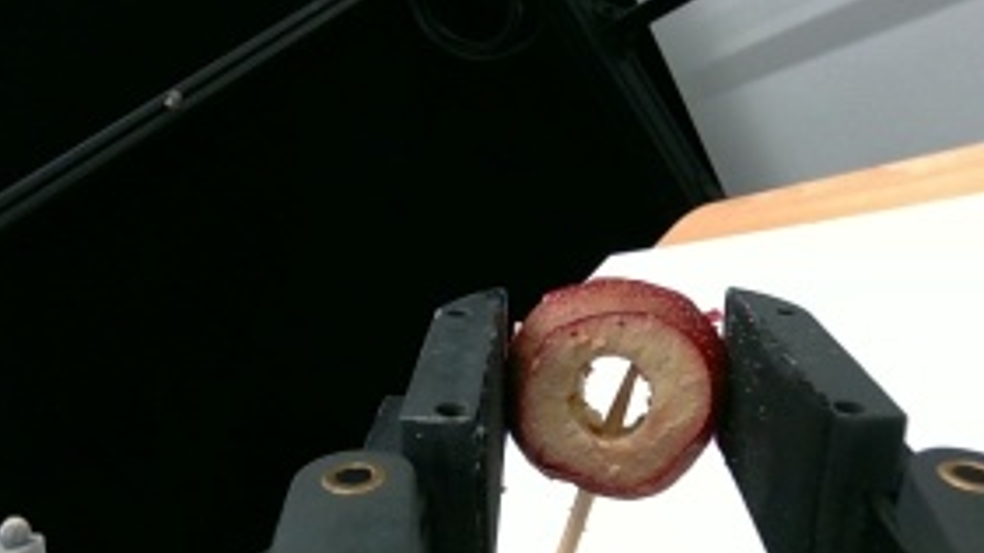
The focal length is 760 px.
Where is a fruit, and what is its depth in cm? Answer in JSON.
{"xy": [607, 316], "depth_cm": 9.5}
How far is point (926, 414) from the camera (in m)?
0.278
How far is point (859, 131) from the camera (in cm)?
170.5
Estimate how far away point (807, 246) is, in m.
0.446
